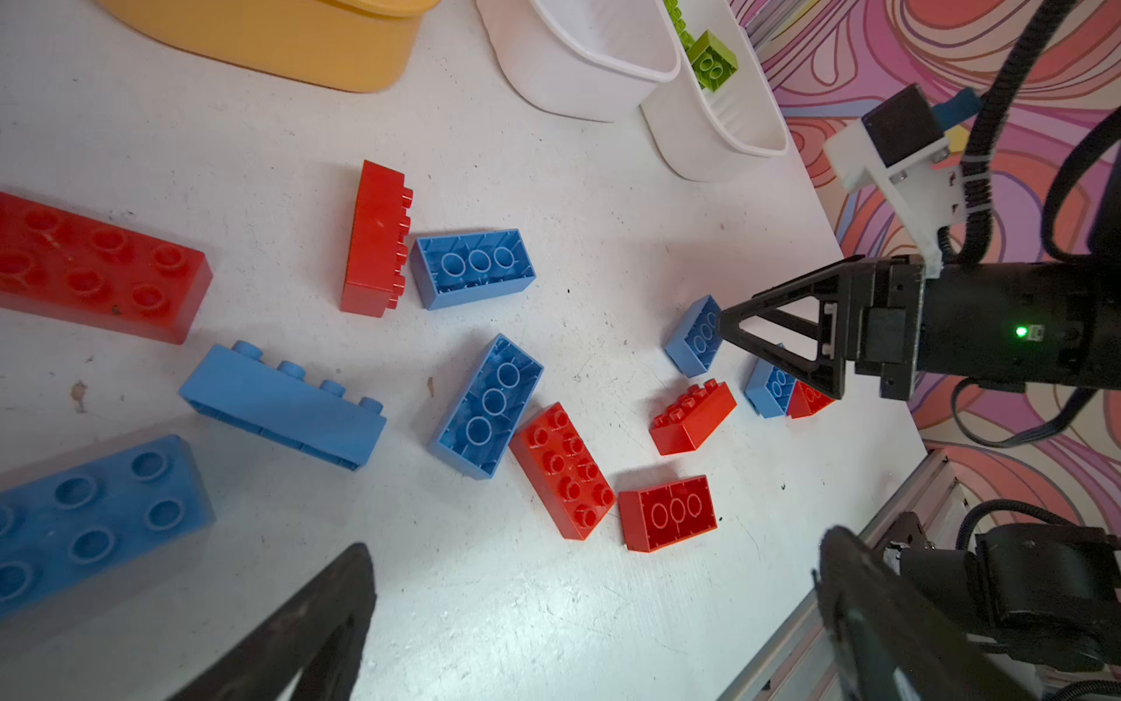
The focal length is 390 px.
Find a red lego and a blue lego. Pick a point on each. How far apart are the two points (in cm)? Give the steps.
Red lego: at (118, 293), depth ≈ 14.0 cm
Blue lego: at (469, 444), depth ≈ 19.2 cm
Difference in the image plane ≈ 12.9 cm
Depth difference = 19.2 − 14.0 = 5.2 cm
Distance = √(difference in the image plane² + depth difference²) = √(12.9² + 5.2²) = 13.9 cm
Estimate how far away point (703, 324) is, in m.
0.319
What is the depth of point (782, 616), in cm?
8.0
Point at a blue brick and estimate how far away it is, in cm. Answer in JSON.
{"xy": [235, 390], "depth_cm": 13.9}
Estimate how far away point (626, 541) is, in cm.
23.7
